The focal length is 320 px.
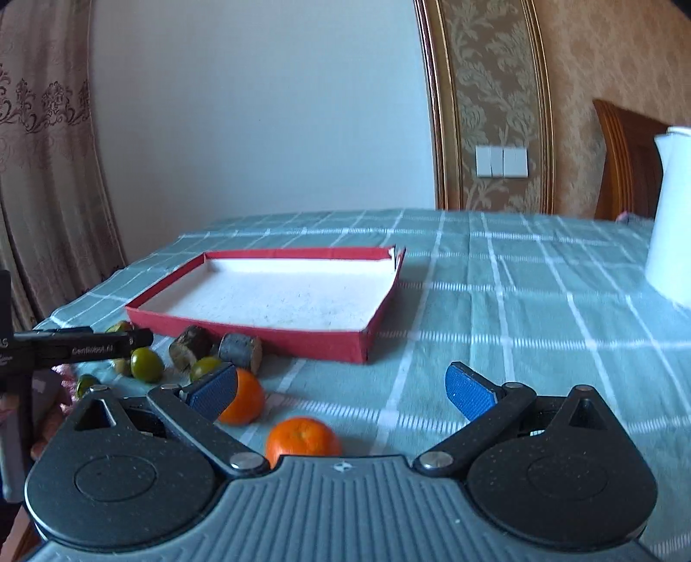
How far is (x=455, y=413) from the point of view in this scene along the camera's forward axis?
20.9cm

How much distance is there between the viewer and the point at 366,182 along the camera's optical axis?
0.960m

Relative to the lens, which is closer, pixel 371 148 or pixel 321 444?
pixel 321 444

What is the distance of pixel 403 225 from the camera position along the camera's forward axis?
623mm

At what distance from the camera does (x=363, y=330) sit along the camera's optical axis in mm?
259

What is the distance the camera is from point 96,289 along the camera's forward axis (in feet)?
1.764

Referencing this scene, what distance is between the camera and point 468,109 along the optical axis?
0.781 metres

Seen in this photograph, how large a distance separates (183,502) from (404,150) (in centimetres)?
99.0

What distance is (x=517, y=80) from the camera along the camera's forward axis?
2.362 feet

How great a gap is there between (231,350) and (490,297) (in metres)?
0.281

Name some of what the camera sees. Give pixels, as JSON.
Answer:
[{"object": "white jug", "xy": [672, 215]}]

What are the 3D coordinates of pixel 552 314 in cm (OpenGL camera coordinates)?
(22.6, -2.8, -29.6)

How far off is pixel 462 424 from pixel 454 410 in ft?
0.047

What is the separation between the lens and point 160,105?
89.3 centimetres

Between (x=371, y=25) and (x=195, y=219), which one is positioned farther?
(x=195, y=219)

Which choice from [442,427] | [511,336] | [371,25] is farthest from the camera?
[371,25]

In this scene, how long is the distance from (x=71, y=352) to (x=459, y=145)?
0.967 metres

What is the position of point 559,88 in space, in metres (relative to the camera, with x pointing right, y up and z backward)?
(0.726, 0.669, -0.741)
